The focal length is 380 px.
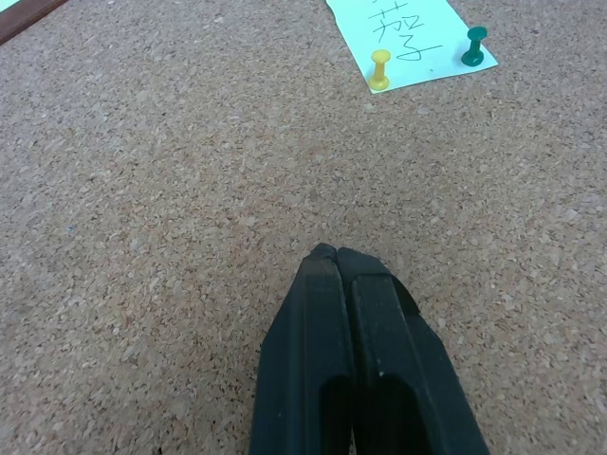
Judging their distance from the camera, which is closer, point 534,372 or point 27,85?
point 534,372

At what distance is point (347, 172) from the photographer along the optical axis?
4.93 inches

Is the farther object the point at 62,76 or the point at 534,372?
the point at 62,76

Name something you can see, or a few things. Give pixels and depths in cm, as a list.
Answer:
- green pushpin [472,46]: 14.5 cm
- yellow pushpin [379,71]: 14.0 cm

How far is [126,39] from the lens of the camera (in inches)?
6.62

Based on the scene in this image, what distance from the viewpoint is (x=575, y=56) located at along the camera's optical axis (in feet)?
0.49

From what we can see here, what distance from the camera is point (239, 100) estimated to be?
0.14 meters

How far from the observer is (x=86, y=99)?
15.0 cm

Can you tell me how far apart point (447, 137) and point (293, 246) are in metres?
0.07

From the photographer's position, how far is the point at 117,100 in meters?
0.15

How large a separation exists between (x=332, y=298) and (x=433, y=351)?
1.9 cm

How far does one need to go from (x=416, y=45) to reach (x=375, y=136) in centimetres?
5.6

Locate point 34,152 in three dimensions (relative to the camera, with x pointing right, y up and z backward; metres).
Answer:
(-0.099, 0.029, -0.137)

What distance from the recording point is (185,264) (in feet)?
0.37

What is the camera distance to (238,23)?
0.17 meters

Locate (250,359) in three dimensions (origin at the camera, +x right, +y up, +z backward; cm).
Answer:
(-1.4, -3.4, -9.7)

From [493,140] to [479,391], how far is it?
0.08m

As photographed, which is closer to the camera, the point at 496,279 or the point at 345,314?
the point at 345,314
